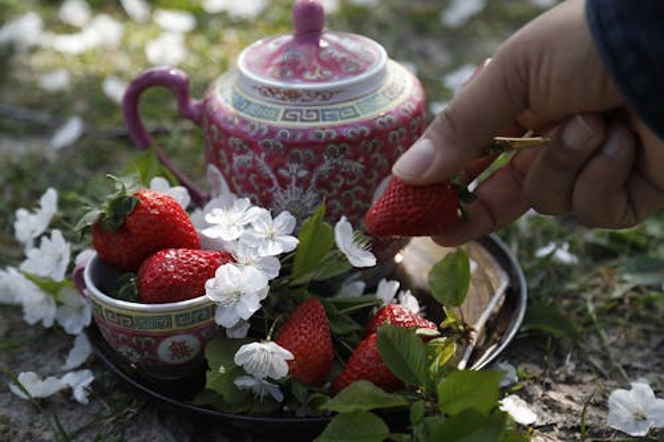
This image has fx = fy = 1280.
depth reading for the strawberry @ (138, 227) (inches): 27.2
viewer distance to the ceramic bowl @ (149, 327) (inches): 26.3
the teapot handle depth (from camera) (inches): 31.8
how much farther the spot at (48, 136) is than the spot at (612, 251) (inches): 6.7
